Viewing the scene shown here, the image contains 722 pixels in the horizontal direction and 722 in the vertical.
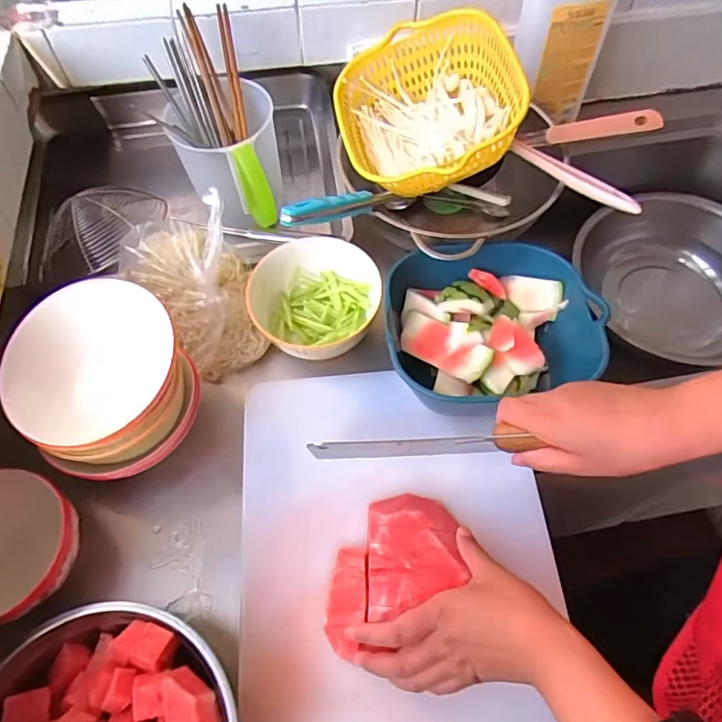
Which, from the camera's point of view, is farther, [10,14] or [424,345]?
[10,14]

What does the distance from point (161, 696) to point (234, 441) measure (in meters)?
0.239

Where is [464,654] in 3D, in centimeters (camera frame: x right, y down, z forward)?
(8.0, 22.8, 41.5)

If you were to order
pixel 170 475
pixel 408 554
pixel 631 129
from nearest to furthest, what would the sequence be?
pixel 408 554 < pixel 170 475 < pixel 631 129

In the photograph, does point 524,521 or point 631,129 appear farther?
point 631,129

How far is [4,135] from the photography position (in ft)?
1.859

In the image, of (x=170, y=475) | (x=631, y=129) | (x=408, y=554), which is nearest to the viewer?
(x=408, y=554)

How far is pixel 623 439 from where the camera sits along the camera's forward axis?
0.376 m

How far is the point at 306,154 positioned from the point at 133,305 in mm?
497

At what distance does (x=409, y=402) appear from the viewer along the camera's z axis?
0.574 metres

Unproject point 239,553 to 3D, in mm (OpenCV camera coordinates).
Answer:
(-120, 191, 529)

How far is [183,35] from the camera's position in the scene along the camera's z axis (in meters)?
0.592

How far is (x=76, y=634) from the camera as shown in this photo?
456mm

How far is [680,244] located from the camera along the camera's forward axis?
89.1cm

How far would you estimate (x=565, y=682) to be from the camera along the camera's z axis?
0.349m

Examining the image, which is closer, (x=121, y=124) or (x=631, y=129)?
(x=631, y=129)

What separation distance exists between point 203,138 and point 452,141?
0.954 ft

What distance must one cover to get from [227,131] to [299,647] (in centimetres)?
57.6

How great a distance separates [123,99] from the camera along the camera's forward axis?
770mm

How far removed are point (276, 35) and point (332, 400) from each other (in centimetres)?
46.8

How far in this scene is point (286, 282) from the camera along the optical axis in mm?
642

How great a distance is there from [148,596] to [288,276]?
0.370 m

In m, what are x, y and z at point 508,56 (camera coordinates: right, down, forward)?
(0.159, -0.327, 0.572)
